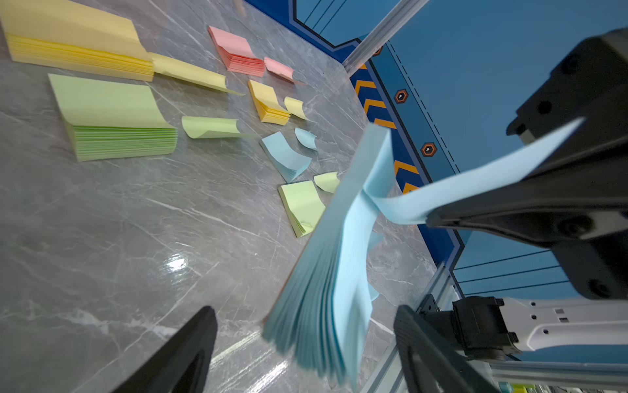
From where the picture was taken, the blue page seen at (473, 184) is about 8.9 cm away.
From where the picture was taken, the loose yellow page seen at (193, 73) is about 29.6 cm away.
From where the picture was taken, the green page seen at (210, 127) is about 27.9 cm away.
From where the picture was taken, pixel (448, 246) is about 68.6 cm away.
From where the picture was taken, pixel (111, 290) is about 17.0 cm away.
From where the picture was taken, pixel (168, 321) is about 18.5 cm away.
